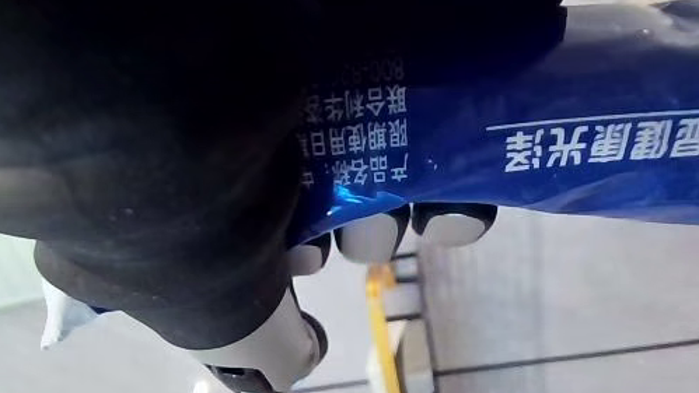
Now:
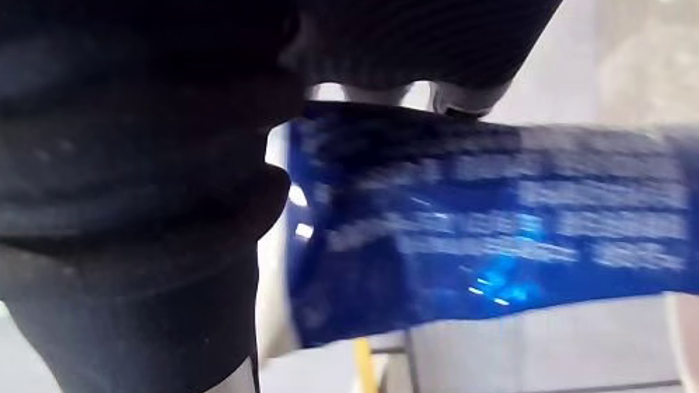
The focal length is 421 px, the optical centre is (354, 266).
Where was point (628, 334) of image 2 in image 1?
[650, 294]
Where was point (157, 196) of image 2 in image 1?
on the gripper
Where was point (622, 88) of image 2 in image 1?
hidden
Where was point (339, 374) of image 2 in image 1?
[355, 346]
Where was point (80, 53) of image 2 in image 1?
on the gripper
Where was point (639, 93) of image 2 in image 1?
hidden
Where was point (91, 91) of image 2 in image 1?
on the gripper
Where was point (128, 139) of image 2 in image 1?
on the gripper
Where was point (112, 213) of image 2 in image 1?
on the gripper
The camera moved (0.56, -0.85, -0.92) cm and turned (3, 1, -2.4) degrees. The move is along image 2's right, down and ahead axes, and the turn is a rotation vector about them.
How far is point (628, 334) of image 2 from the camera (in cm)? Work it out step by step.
Match in image 1: (650, 294)
Lens distortion: small
Without the rotation = (650, 294) rotated by (-3, -1, 2.4) degrees = (639, 328)
Shift in x = 639 - 628 = 11 px
Pixels from centre = 639 - 354 = 285 px
Depth = (focal length * move right - pixels from centre * move ahead) / shift = (421 * 0.56 - 285 * (-0.92)) / 11 = (235.76 - (-262.2)) / 11 = 497.96 / 11 = 45.3 cm
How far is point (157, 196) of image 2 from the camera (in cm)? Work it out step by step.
Match in image 1: it moves with the camera, so can't triangulate
Depth by eye ≈ 5.0 cm
